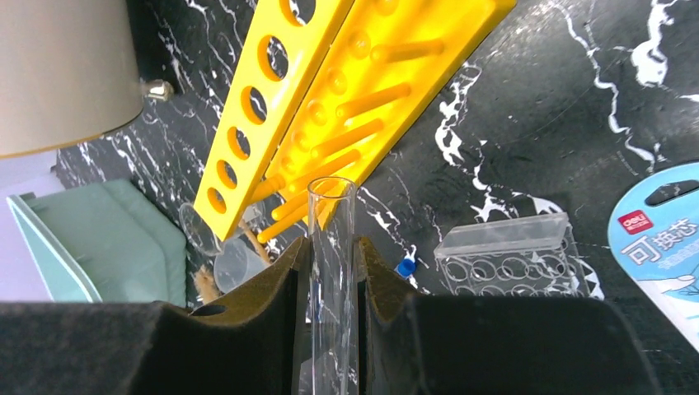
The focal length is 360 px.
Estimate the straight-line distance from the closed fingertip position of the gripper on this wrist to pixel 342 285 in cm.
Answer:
2.2

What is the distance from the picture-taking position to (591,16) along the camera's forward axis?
16.8cm

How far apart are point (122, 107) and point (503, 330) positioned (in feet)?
1.308

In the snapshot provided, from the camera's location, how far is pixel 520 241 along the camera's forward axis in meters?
0.210

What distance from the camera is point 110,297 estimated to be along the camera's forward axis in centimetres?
44.5

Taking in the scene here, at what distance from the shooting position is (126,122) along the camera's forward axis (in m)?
0.351

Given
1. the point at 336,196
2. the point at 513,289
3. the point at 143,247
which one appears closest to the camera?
the point at 336,196

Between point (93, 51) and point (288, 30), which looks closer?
point (288, 30)

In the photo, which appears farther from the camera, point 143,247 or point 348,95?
point 143,247

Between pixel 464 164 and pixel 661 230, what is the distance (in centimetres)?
10.8

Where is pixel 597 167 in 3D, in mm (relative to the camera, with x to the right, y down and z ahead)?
(134, -18, 192)

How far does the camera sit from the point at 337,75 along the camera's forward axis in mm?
248

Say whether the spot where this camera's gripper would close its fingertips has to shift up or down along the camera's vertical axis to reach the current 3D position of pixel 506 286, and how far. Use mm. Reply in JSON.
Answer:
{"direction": "down", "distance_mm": 43}

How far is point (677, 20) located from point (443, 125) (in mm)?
118

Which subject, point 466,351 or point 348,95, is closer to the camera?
point 466,351

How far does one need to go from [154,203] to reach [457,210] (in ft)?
1.607

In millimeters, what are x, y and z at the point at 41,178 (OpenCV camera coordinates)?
(-744, -56, 852)

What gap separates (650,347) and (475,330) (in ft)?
0.856

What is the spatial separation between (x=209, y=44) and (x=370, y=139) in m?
0.197

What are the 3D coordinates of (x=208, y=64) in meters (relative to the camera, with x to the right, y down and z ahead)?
(-0.139, -0.134, 0.347)

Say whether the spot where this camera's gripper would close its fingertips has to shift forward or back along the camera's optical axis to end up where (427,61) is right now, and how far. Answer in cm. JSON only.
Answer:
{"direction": "forward", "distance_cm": 5.9}

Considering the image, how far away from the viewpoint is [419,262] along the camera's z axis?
29.3 cm

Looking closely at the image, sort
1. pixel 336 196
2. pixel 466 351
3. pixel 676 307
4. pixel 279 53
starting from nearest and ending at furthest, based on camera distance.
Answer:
1. pixel 466 351
2. pixel 336 196
3. pixel 676 307
4. pixel 279 53

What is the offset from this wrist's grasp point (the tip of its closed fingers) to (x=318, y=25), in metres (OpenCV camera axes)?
(-0.006, -0.093, 0.002)

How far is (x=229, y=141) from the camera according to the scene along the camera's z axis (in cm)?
22.5

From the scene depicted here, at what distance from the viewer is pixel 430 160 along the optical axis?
0.249 m

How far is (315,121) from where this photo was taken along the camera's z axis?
27.7cm
